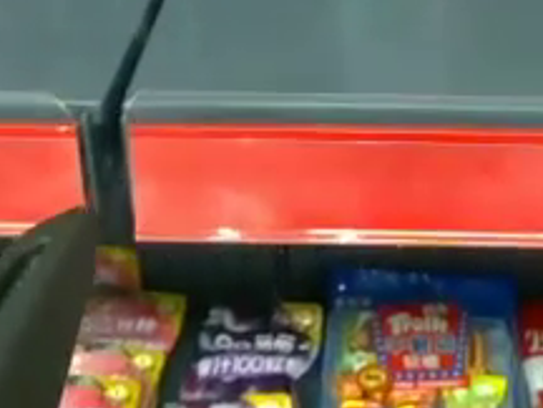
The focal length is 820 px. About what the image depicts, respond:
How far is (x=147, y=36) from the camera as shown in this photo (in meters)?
0.331

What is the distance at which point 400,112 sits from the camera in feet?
0.889

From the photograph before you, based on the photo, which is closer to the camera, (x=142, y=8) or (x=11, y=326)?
(x=11, y=326)

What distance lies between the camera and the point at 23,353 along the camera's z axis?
0.101 m

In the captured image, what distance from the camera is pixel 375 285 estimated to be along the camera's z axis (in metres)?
0.693

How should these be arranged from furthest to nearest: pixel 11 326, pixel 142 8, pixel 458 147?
pixel 142 8 → pixel 458 147 → pixel 11 326

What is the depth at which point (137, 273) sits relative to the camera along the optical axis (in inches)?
29.69

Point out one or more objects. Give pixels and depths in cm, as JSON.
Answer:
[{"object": "candy bags", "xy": [411, 404], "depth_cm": 61.0}]

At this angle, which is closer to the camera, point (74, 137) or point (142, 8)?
point (74, 137)

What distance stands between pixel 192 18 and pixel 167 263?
17.48 inches

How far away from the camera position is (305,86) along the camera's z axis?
0.285 meters

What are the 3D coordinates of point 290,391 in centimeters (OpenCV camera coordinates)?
(1.5, 15.0, 64.6)

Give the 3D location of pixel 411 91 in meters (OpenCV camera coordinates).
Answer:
(0.047, -0.037, 0.277)

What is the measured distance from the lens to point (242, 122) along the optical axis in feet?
0.911

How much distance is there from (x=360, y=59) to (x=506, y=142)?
63 mm

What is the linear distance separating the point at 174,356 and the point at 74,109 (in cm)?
43.9

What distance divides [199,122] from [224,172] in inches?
0.73

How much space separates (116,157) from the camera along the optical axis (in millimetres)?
291
